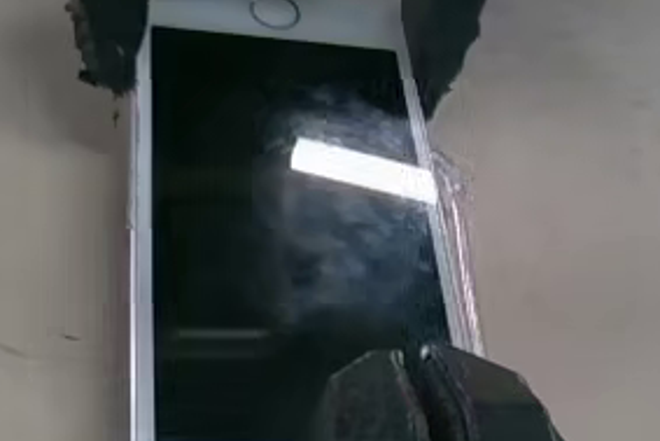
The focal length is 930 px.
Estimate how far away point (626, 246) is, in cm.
17.7
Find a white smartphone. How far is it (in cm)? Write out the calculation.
Position in the image: (288, 229)
Edges: (131, 268), (451, 268)
Size in the image = 451 - 131 = 320 px
Physical size ≈ 5.6 cm
Depth = focal length · physical size / size in the image = 930 · 5.6 / 320 = 16.3 cm
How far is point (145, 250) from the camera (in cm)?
15.6
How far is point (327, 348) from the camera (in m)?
0.15
